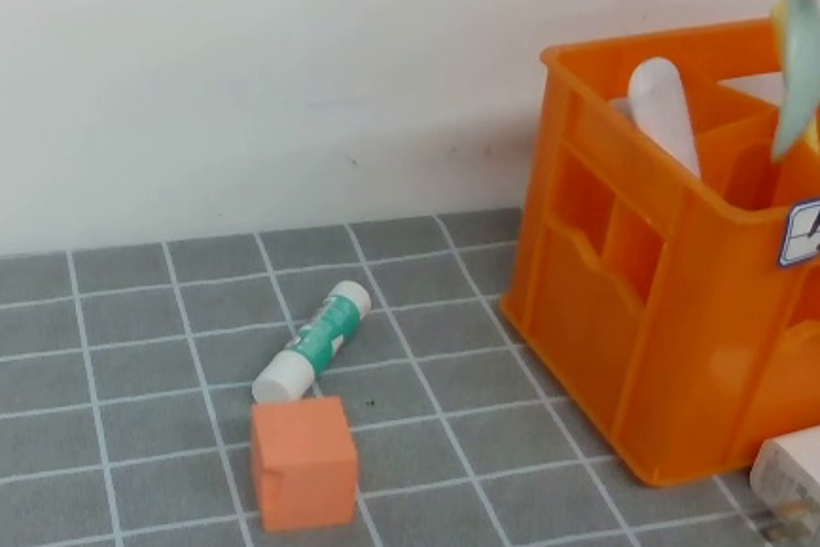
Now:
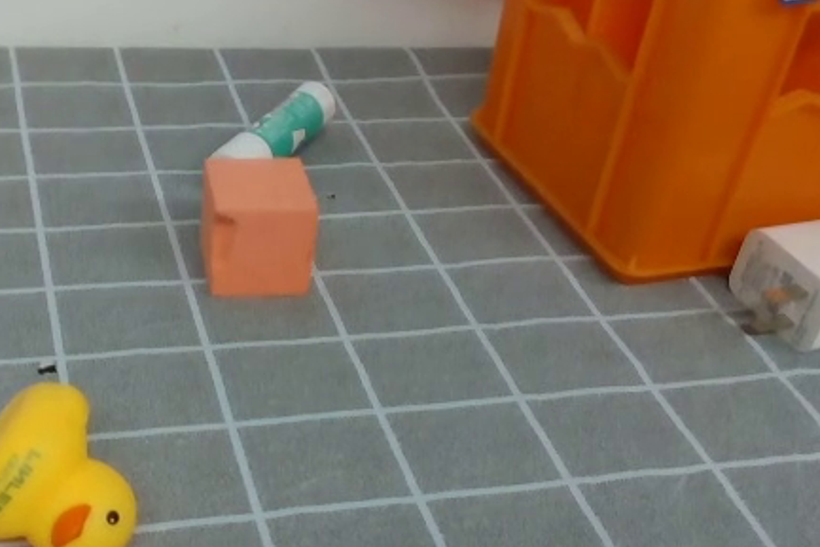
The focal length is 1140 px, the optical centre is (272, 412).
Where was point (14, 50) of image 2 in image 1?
[71, 255]
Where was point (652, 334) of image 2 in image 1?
[676, 545]
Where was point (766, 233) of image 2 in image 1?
[780, 444]
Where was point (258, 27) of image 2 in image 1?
[295, 209]
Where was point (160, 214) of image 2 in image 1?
[213, 438]
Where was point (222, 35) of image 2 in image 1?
[262, 217]
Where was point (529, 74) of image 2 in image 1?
[550, 280]
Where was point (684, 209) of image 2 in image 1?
[701, 427]
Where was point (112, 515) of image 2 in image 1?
out of view
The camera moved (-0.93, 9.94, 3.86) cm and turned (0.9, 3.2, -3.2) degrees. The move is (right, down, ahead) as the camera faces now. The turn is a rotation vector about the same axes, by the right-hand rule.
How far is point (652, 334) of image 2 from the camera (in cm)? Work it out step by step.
Same point in image 1: (676, 545)
Lens distortion: small
Corrected for the turn = (676, 545) rotated by (-0.9, -3.2, 3.2) degrees = (598, 581)
Disparity in y = 581 - 334 = 247 px
Pixels from centre = 581 - 412 = 169 px
Depth = (focal length * move down - pixels from centre * move ahead) / disparity = (1140 * 9.94 - 169 * 3.86) / 247 = (11331.6 - 652.34) / 247 = 10679.26 / 247 = 43.2 cm
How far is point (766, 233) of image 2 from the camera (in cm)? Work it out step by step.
Same point in image 1: (780, 444)
Lens distortion: small
Corrected for the turn = (780, 444) rotated by (-0.9, -3.2, 3.2) degrees = (703, 487)
Disparity in y = 487 - 233 = 254 px
Pixels from centre = 487 - 412 = 75 px
Depth = (focal length * move down - pixels from centre * move ahead) / disparity = (1140 * 9.94 - 75 * 3.86) / 254 = (11331.6 - 289.5) / 254 = 11042.1 / 254 = 43.5 cm
